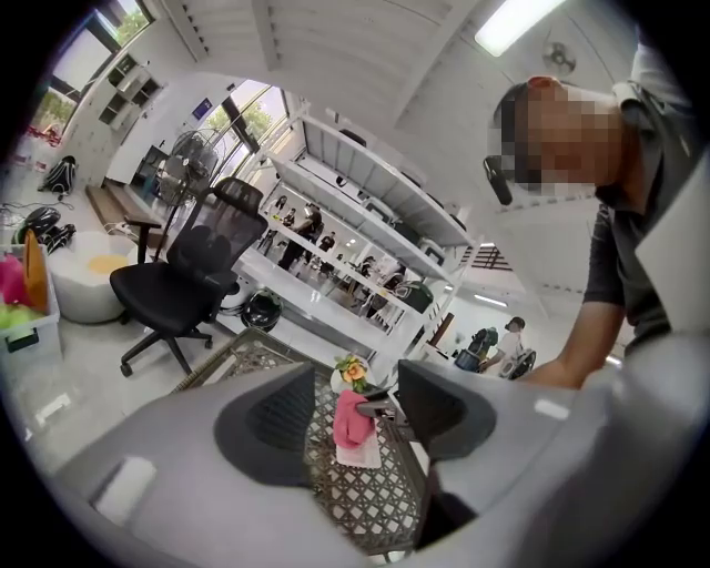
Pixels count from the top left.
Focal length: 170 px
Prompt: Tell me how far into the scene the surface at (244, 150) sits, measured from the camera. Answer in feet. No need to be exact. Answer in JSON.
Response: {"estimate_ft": 13}

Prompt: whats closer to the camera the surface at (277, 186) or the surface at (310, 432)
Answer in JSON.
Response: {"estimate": "surface at (310, 432)"}

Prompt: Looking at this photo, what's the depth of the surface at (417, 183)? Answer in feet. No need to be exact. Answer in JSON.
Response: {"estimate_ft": 4}

